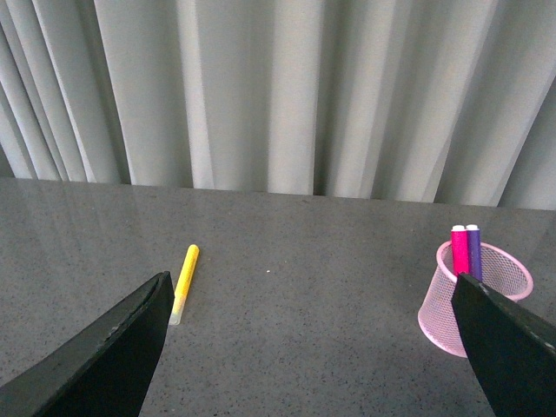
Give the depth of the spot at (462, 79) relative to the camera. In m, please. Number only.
0.530
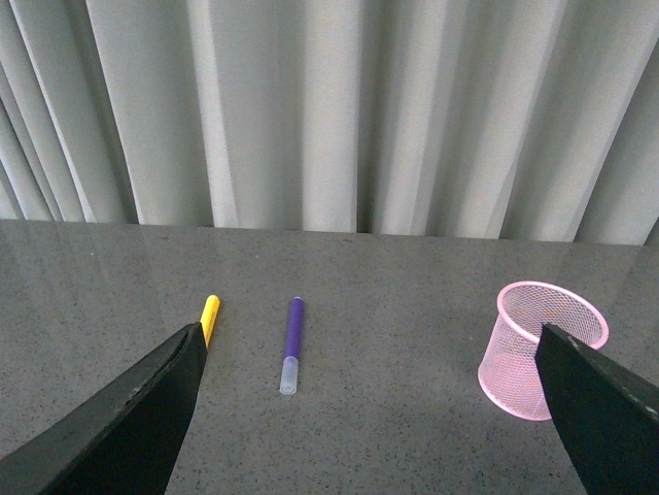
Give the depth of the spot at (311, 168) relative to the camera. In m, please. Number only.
0.617
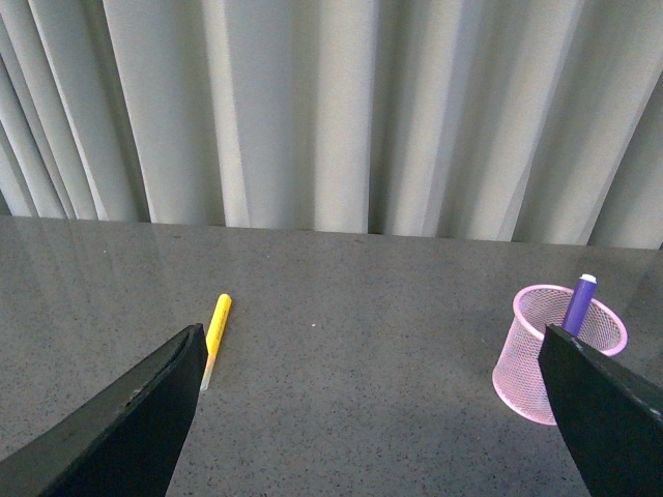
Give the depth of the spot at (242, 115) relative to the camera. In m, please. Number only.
0.561
